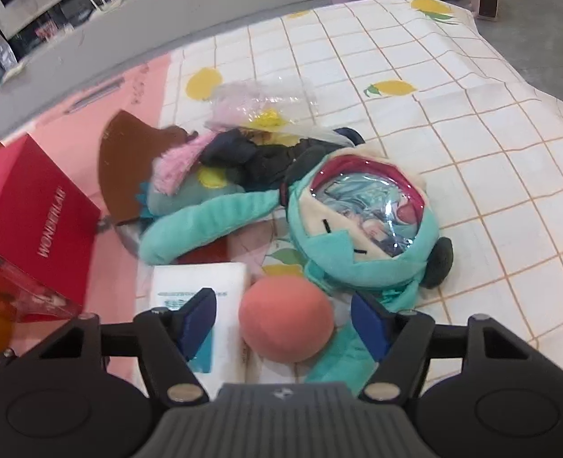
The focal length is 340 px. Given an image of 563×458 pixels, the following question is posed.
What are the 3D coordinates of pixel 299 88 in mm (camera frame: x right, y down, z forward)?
(19, -150, 337)

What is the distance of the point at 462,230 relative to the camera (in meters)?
0.217

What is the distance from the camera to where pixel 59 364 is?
6.3 cm

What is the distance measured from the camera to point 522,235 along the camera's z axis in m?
0.201

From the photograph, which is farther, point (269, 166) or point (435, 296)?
point (269, 166)

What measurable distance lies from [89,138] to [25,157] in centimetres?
19.7

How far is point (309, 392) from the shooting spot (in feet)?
0.202

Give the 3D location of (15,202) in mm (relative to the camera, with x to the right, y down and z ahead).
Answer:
(-204, -18, 197)

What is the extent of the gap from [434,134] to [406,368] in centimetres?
24.6

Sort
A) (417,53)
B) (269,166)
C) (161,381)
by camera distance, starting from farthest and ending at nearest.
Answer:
(417,53), (269,166), (161,381)

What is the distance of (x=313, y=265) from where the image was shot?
20.7 centimetres

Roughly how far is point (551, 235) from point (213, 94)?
37.1 centimetres

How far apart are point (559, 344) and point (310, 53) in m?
0.389

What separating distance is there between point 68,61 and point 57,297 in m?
1.736

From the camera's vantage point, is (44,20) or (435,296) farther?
(44,20)

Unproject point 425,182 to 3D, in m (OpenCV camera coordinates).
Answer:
(0.109, -0.035, 0.238)

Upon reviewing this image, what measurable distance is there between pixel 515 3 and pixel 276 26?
151.2cm

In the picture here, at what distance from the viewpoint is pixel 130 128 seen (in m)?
0.310

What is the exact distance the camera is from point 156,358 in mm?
74

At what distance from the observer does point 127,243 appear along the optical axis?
27.4 centimetres

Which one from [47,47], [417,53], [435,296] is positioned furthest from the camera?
[47,47]

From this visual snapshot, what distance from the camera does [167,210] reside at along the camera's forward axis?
0.820 feet

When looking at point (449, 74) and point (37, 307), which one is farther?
point (449, 74)
